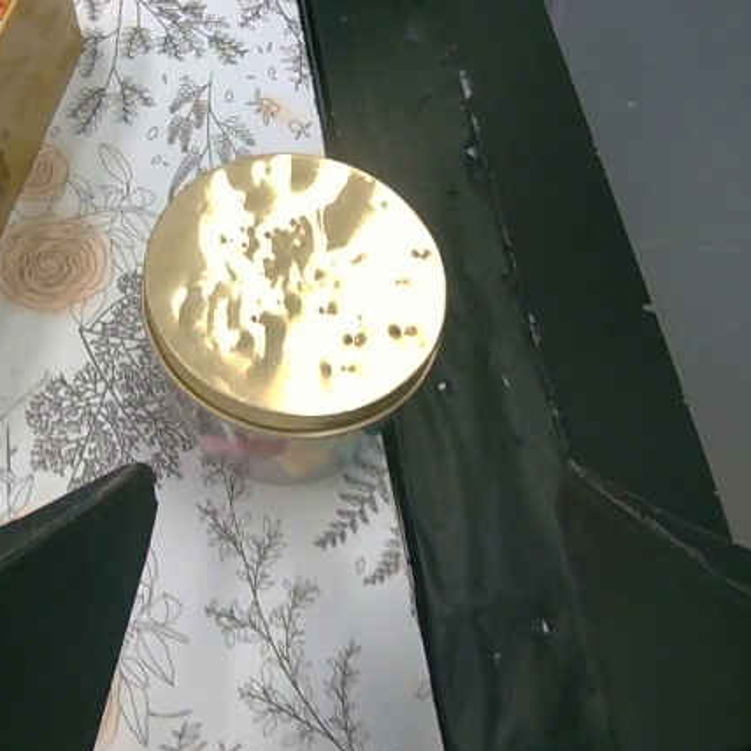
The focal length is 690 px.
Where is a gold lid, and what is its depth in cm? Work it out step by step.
Position in the image: (295, 279)
Opposite edges: (144, 293), (444, 293)
Apparent size = 444 - 144 = 300 px
Real size ~ 7.9 cm
Depth = focal length * real size / apparent size = 690 * 7.9 / 300 = 18.2 cm
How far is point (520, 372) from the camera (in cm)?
26.1
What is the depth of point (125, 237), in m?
0.253
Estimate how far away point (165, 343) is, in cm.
17.2
